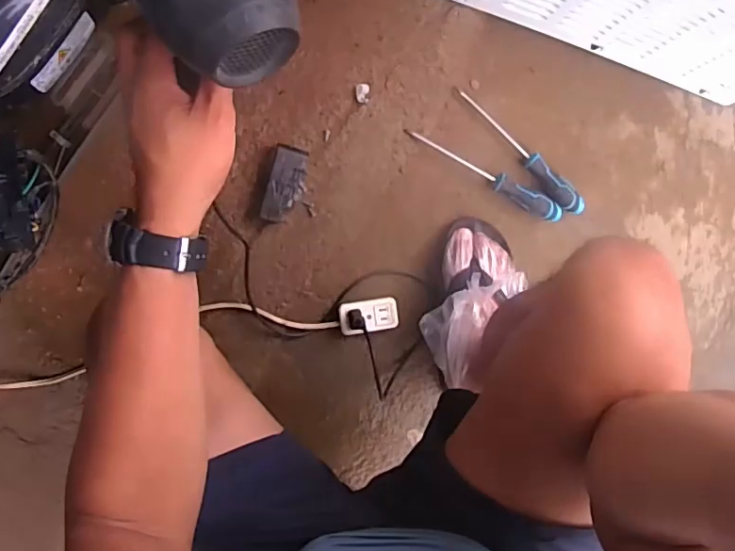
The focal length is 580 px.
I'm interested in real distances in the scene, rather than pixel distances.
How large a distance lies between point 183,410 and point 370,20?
61.0 cm

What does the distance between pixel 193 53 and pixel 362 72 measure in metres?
0.530

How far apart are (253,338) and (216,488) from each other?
0.290m

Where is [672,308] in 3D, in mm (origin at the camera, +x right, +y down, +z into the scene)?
(206, 30, 358)

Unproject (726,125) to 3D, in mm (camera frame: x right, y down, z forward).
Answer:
(652, -249, 883)

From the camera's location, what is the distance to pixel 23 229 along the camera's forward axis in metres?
0.401

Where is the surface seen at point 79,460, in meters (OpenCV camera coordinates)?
(-0.196, 0.134, 0.349)

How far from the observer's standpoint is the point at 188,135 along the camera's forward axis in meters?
0.335

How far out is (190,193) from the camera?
348 millimetres

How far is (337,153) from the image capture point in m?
0.774

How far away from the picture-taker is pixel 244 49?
27.1 cm

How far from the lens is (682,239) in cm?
88.7

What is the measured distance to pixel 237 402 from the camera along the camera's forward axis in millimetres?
589

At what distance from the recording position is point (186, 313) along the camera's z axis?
1.230 feet

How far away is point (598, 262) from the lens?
1.201 ft
